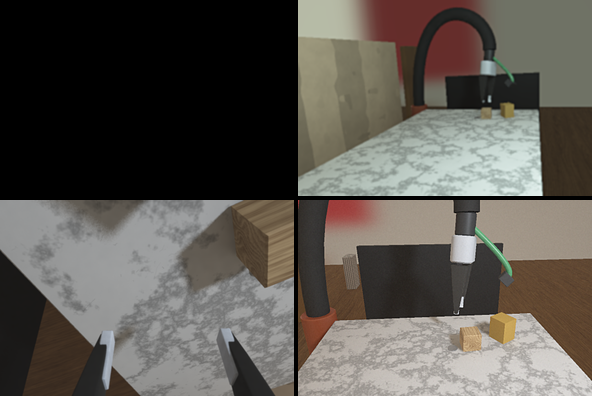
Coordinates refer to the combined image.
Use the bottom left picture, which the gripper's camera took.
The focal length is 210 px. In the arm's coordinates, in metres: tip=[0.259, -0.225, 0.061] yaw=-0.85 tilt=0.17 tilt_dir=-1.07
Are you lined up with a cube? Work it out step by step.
Cube: at (282, 236)
Going straight down, the gripper lands at: (150, 280)
Gap right in the image ~ 0.060 m
Gap up in the image ~ 0.051 m
Image right, in the arm's axes = (cos(yaw), sin(yaw)) = (cos(-0.85), sin(-0.85)) = (0.660, -0.751)
Image up, in the arm's axes = (-sin(yaw), cos(yaw)) = (0.751, 0.660)
Move = gap right * image right + gap up * image up = 0.060 * (0.660, -0.751) + 0.051 * (0.751, 0.660) = (0.078, -0.011) m
Goal = tip + move = (0.259, -0.225) + (0.078, -0.011) = (0.337, -0.236) m
Length of the move = sqrt(0.078**2 + (-0.011)**2) = 0.079 m
Lined up (within 0.02 m)? 0.079 >= 0.02, so no
